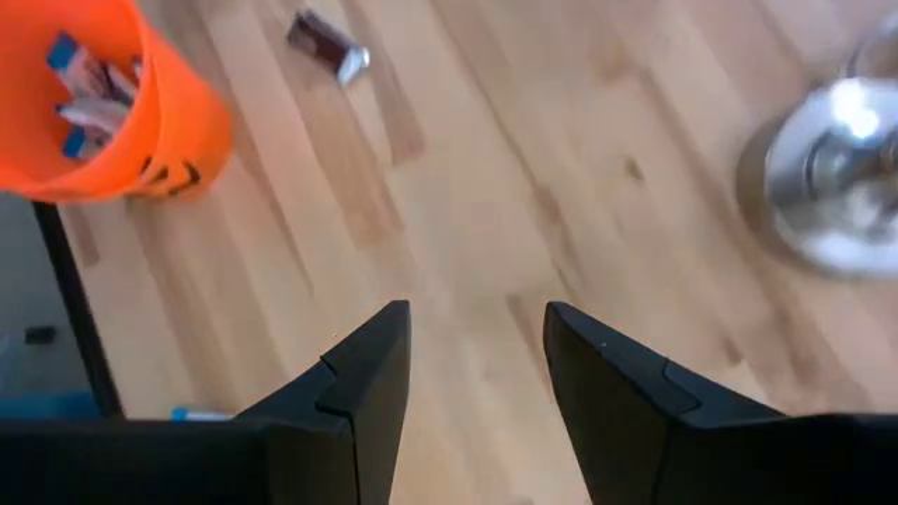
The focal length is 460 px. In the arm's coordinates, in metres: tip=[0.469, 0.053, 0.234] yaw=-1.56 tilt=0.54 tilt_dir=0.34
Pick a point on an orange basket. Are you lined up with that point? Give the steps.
Orange basket: at (163, 159)
Going straight down, the gripper lands at: (522, 323)
Offset right in the image ≈ -0.235 m
Offset up in the image ≈ 0.109 m
Image right, in the arm's axes = (cos(yaw), sin(yaw)) = (cos(-1.56), sin(-1.56)) = (0.011, -1.000)
Image up, in the arm's axes = (-sin(yaw), cos(yaw)) = (1.000, 0.011)
Move = offset right × image right + offset up × image up = -0.235 × (0.011, -1.000) + 0.109 × (1.000, 0.011) = (0.106, 0.236) m
Goal = tip + move = (0.469, 0.053) + (0.106, 0.236) = (0.575, 0.289) m
Length of the move = √(0.106² + 0.236²) = 0.259 m
Lined up (within 0.02 m)? 0.259 ≥ 0.02, so no
